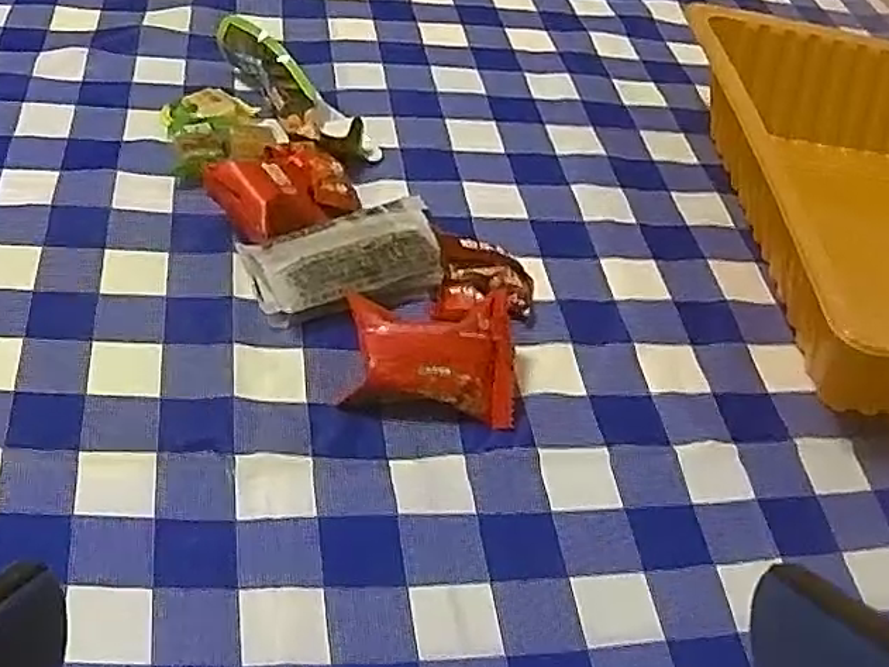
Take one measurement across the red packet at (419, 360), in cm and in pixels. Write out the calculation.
Physical span ≈ 5.7 cm
Opposite edges: (364, 360), (512, 360)
Span in the image = 512 - 364 = 148 px
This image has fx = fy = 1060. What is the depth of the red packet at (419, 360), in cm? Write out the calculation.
Distance from the camera = focal length × physical span / span in the image = 1060 × 5.7 / 148 = 40.8 cm
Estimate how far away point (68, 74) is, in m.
0.535
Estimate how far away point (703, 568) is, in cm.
35.4
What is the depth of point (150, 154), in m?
0.492
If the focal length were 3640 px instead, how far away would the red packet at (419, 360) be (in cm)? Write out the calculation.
Distance from the camera = focal length × physical span / span in the image = 3640 × 5.7 / 148 = 140.2 cm
